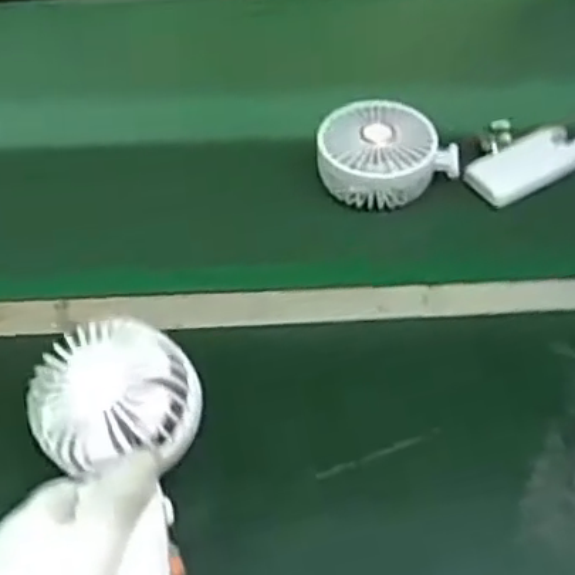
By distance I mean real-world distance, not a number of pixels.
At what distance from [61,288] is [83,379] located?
0.927ft

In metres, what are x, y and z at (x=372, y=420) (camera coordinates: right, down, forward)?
(0.052, 0.081, 0.499)

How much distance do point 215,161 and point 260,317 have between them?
7.90 inches

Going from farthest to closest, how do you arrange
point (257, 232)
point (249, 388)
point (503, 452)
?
point (257, 232)
point (249, 388)
point (503, 452)

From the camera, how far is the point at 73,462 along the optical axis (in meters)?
0.427

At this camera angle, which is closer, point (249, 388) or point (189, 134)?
point (249, 388)

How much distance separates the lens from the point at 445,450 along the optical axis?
0.479 metres

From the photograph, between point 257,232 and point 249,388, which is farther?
point 257,232

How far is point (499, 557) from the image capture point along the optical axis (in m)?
0.439

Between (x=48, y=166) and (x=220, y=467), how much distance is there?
32.6 cm

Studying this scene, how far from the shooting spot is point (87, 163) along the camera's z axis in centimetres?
70.3

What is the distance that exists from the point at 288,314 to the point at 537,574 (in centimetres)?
21.9

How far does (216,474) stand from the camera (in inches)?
19.86

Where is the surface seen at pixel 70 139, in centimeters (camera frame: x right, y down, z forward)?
(-17.7, -12.0, 70.1)

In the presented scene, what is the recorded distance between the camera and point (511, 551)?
1.436ft

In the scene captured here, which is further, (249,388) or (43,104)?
(43,104)

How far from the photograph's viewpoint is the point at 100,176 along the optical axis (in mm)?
703

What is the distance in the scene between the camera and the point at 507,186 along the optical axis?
2.038 feet

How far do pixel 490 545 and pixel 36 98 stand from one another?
49.7cm

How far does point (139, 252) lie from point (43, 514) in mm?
338

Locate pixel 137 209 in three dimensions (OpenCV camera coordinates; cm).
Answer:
(-12.5, -6.4, 70.5)

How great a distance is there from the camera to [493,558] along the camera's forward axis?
440mm

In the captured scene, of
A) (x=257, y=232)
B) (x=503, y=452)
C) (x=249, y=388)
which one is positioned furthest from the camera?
(x=257, y=232)
